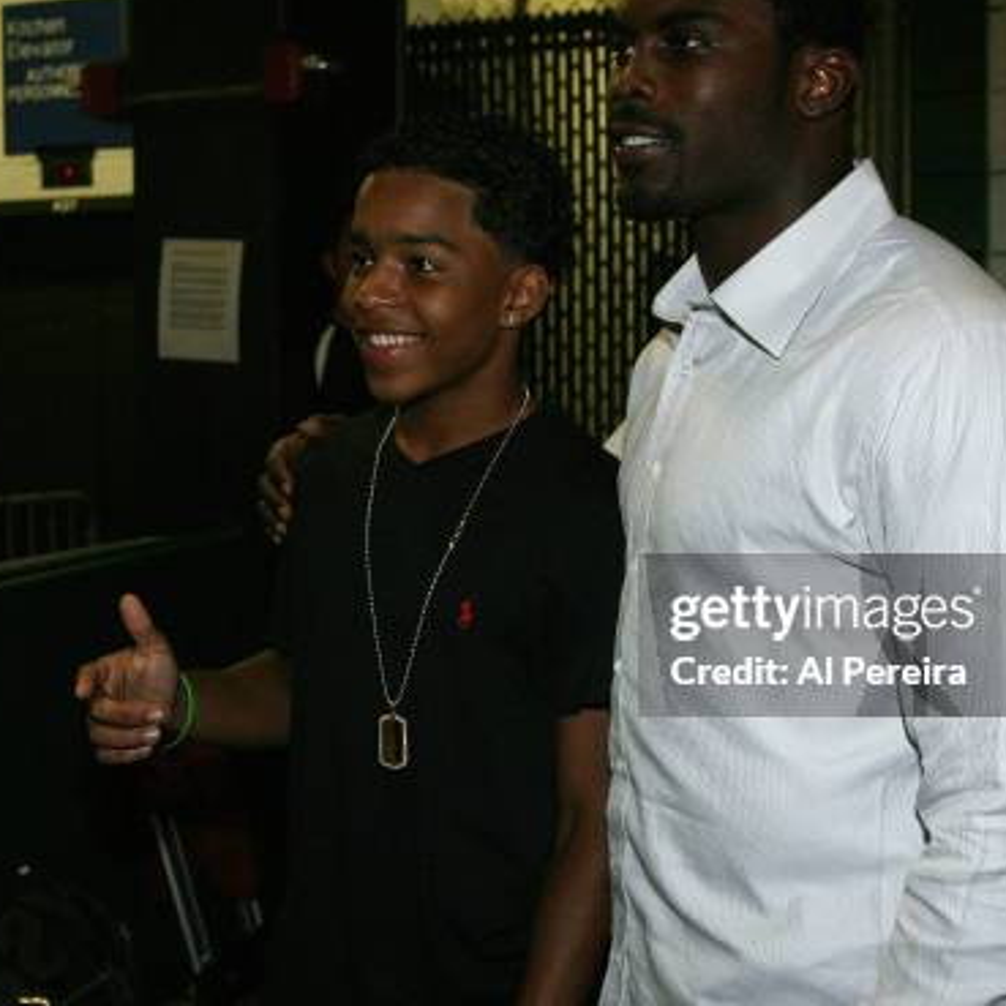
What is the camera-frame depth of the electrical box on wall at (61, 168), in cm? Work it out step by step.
Edges: (34, 156), (95, 156)
Physical span across the line of sight ~ 29.1 cm
Apparent span = 95 - 34 = 61 px
Focal length ~ 1370 px
Depth = focal length * physical span / apparent span = 1370 * 29.1 / 61 = 653.6 cm
